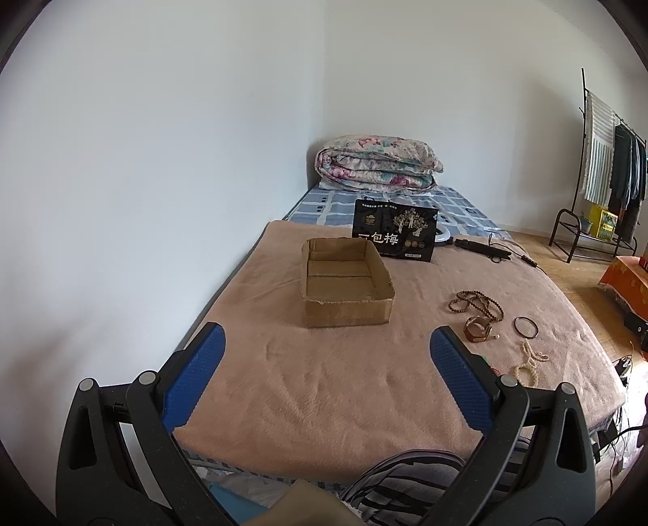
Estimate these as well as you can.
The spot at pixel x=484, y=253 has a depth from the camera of 0.716 m.
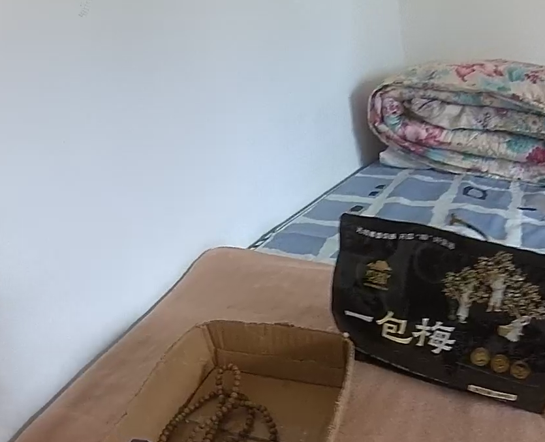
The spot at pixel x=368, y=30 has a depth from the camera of 1.127 m.
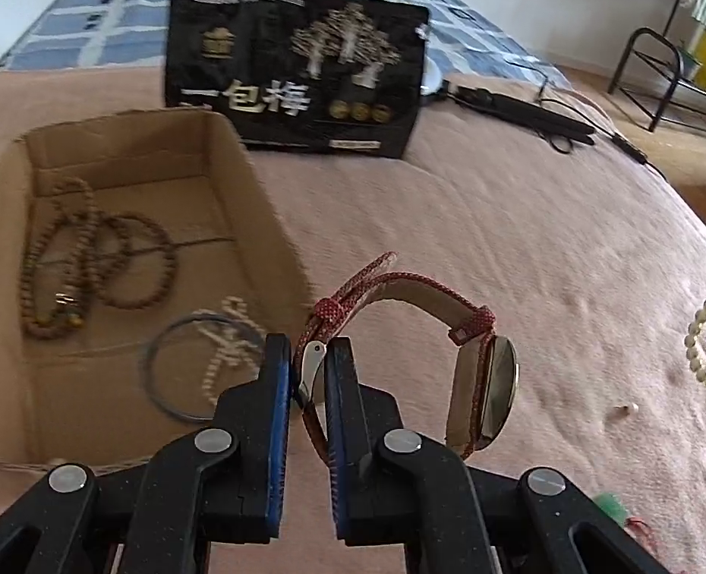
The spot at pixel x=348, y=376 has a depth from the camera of 0.103 m.
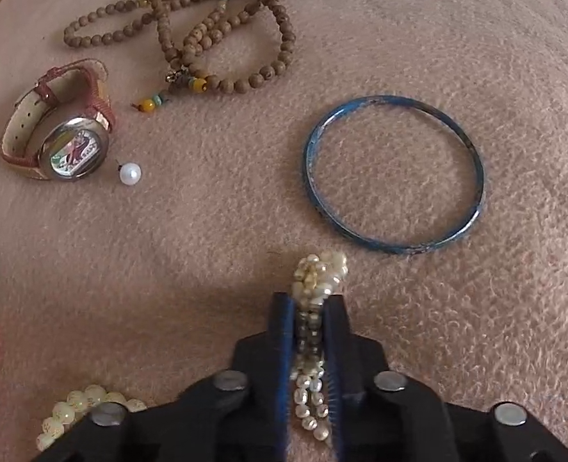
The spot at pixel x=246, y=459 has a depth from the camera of 0.069 m.
